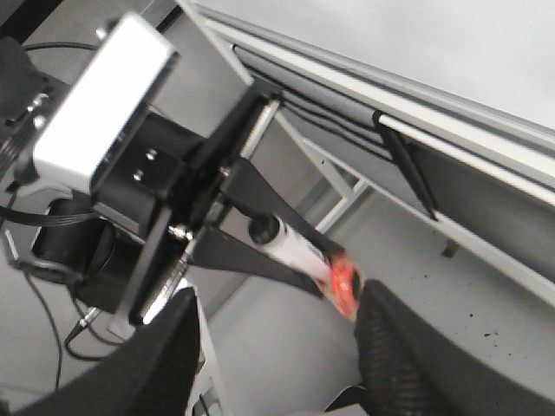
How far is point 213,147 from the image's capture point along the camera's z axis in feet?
0.721

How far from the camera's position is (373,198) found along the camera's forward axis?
134.8 centimetres

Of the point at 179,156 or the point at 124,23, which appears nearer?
the point at 124,23

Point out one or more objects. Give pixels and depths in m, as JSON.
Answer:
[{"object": "marker", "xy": [294, 250], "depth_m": 0.191}]

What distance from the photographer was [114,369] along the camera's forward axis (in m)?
0.074

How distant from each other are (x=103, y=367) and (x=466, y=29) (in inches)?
11.00

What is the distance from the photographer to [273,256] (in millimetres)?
195

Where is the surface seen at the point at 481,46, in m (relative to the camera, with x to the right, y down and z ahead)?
(0.127, -0.097, 0.271)

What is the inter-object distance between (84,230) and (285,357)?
92.2cm

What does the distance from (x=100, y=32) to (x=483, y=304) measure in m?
1.071

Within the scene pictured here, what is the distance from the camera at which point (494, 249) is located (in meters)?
0.632

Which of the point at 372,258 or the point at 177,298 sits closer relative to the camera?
the point at 177,298

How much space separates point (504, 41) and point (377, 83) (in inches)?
8.38

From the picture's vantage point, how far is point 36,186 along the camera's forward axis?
0.219m

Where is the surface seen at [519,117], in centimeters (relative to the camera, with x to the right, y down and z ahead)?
(16.7, -5.7, 30.0)

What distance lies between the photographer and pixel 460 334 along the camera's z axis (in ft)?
3.342

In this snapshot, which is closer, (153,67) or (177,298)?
(177,298)

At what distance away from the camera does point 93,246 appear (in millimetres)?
453
